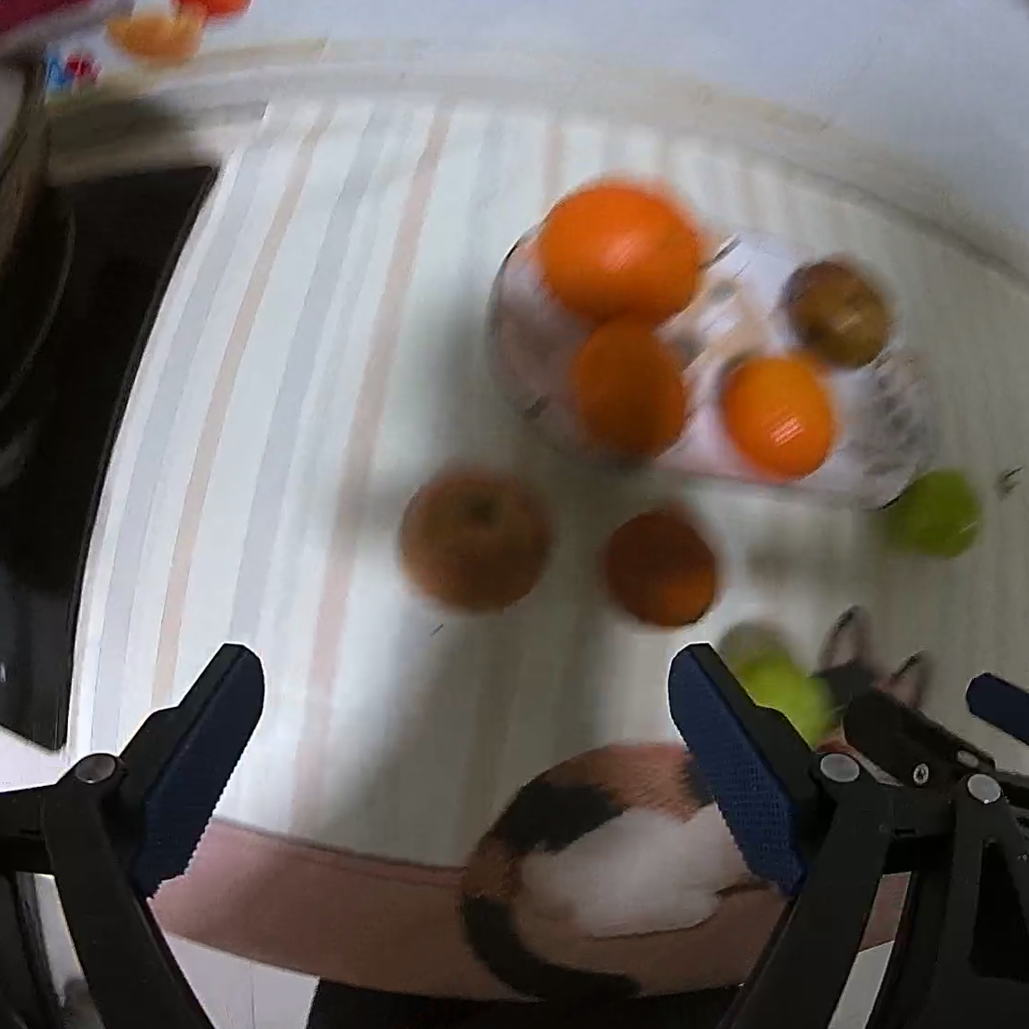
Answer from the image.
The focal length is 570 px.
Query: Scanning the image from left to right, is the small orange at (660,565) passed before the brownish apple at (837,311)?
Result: yes
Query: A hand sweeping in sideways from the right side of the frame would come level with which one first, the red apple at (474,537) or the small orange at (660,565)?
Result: the small orange
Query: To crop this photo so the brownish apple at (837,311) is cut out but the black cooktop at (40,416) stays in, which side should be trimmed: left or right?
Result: right
